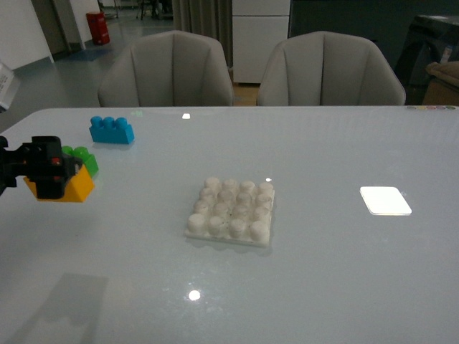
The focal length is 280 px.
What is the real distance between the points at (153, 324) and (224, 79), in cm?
80.7
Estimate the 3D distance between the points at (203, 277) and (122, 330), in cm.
11.1
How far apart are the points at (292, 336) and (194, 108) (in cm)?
81.4
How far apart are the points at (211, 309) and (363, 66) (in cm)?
95.9
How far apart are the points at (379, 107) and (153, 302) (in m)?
0.965
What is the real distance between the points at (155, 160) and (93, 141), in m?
0.151
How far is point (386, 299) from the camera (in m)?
0.356
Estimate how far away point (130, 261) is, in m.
0.409
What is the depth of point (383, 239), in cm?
41.8
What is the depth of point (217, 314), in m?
0.328
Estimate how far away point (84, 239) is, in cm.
43.9
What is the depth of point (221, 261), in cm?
39.4
